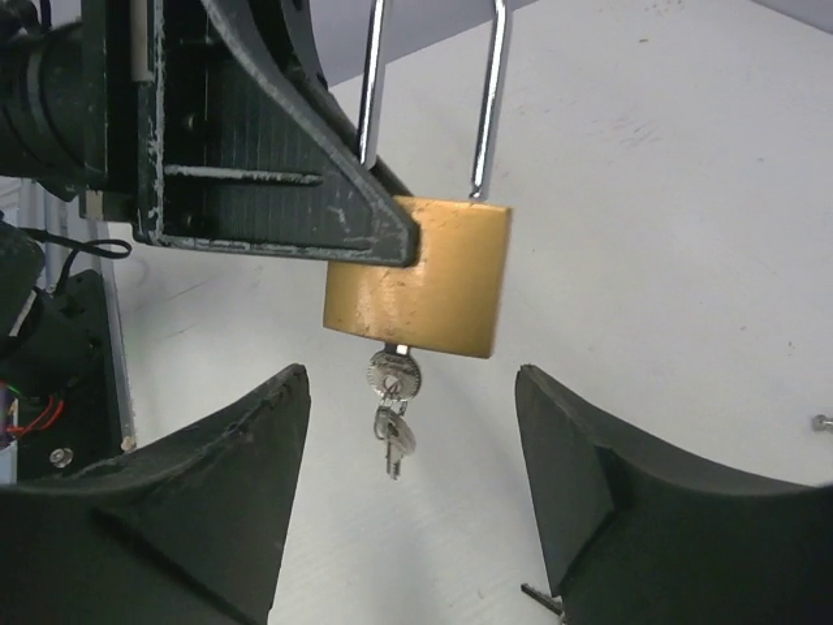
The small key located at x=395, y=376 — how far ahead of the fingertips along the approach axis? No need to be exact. 1 cm.
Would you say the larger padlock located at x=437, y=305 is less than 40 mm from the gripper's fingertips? Yep.
